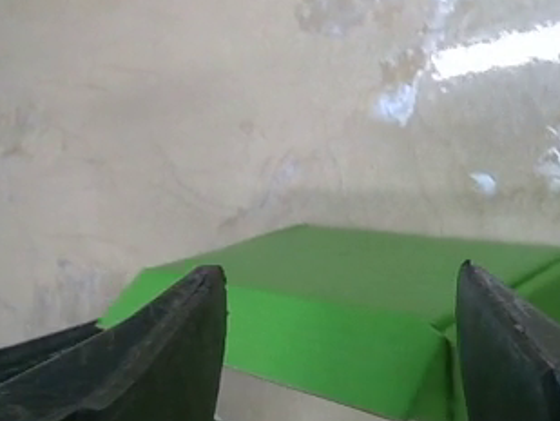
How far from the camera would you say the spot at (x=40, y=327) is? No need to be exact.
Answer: 509 millimeters.
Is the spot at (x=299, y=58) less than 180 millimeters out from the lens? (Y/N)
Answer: N.
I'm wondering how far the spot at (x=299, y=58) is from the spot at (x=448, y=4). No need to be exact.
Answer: 75 millimeters.
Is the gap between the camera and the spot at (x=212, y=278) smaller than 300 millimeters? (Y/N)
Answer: Y.
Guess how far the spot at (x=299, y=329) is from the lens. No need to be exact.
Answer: 186 millimeters.
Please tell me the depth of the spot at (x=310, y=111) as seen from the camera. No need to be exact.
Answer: 297 millimeters.
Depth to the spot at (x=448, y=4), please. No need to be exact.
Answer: 242 millimeters.
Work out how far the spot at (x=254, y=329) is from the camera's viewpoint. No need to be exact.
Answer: 196 millimeters.
